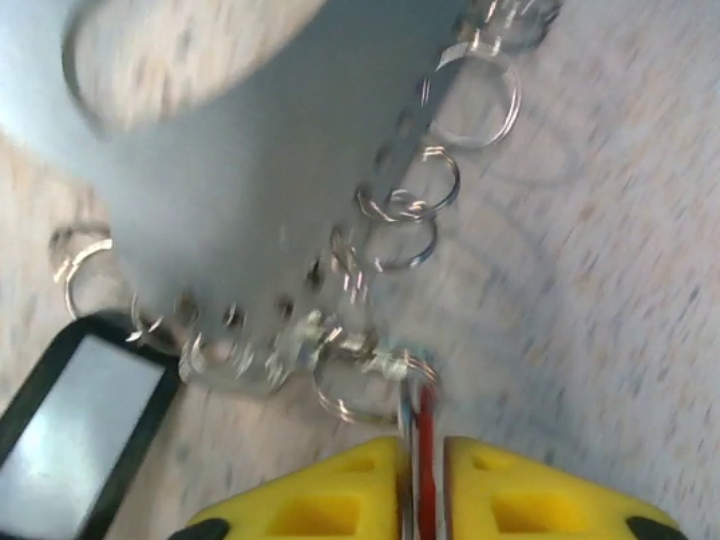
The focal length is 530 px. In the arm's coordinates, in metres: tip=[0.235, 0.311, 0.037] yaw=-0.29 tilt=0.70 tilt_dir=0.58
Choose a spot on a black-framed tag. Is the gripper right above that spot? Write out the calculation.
Black-framed tag: pixel (74, 444)
Where the gripper would land: (367, 431)
Offset right in the picture ≈ -0.055 m
Offset up in the picture ≈ 0.005 m, ignoring height (the point only appears below the landing spot because of the viewpoint)
Picture right, in the arm's axes = (cos(yaw), sin(yaw)) = (cos(-0.29), sin(-0.29)) = (0.958, -0.286)
Picture up, in the arm's axes = (-sin(yaw), cos(yaw)) = (0.286, 0.958)
Move = offset right × picture right + offset up × picture up = -0.055 × (0.958, -0.286) + 0.005 × (0.286, 0.958) = (-0.051, 0.021) m
New position = tip + move = (0.235, 0.311) + (-0.051, 0.021) = (0.184, 0.332) m
Length of the move = √((-0.051)² + 0.021²) = 0.055 m
Lined up (within 0.02 m)? 0.055 ≥ 0.02, so no
